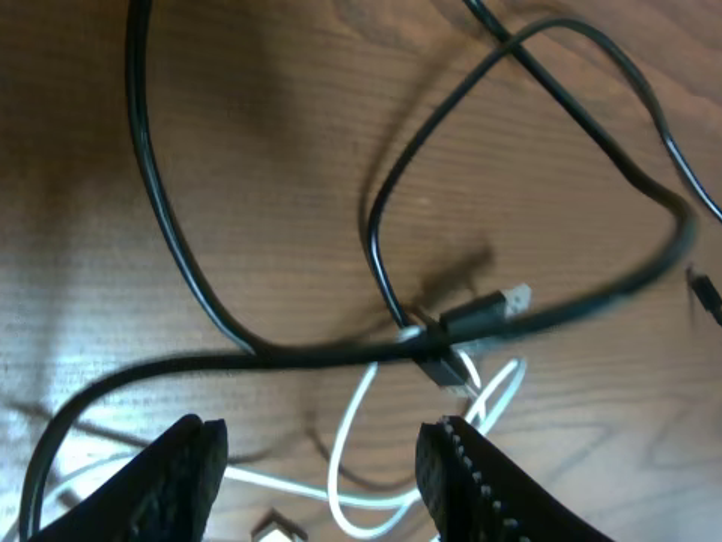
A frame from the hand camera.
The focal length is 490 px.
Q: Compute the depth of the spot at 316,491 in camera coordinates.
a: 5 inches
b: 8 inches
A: b
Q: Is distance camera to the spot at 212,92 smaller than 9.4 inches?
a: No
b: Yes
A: b
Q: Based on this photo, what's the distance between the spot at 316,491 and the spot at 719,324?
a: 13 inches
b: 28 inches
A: a
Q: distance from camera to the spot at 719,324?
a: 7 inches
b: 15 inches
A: b
